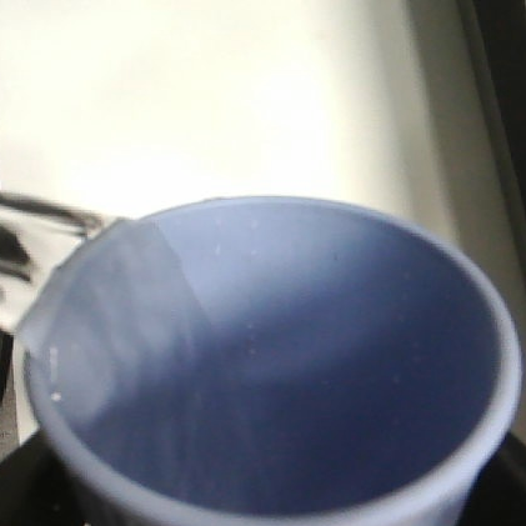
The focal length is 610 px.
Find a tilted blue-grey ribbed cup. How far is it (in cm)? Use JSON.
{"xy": [284, 362], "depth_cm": 14.6}
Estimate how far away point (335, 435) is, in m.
0.149
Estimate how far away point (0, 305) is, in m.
0.183
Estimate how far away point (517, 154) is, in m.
0.269
